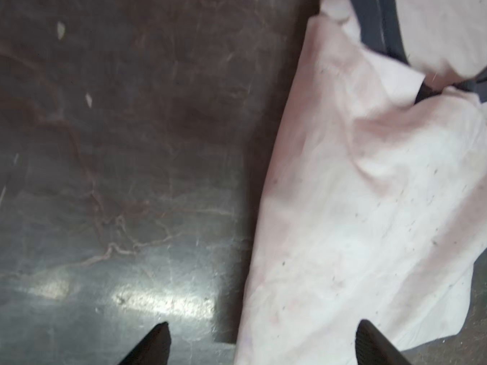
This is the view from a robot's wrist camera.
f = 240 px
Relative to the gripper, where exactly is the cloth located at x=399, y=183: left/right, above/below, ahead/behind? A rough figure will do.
Right 92 millimeters / up 22 millimeters / forward 85 millimeters.
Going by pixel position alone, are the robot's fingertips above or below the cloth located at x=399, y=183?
Below.
